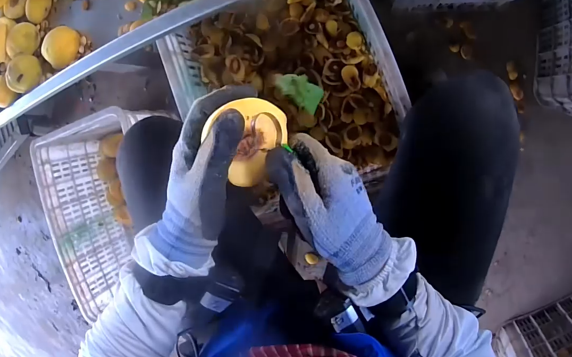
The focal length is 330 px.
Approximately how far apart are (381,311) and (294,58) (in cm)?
45.9

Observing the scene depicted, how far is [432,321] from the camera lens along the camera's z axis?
274mm

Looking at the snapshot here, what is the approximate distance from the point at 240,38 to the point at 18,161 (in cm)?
120.9

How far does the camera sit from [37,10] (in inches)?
15.48

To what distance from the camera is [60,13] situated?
0.407 metres

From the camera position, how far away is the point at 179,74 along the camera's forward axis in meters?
0.526

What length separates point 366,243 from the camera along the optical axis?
262 mm

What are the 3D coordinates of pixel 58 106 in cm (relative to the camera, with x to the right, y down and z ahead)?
(-78.6, -23.6, 91.4)

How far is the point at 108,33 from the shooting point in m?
0.393

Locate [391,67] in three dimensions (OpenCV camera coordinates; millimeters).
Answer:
(158, -155, 439)

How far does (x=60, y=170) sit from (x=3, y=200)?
2.769 ft

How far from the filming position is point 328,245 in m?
0.262

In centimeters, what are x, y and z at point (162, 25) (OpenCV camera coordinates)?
(-13.5, -17.0, 31.5)

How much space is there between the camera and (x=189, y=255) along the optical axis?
0.272 metres

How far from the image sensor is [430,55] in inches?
25.81

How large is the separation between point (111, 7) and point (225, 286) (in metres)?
0.415

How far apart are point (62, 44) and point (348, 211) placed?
1.482 ft
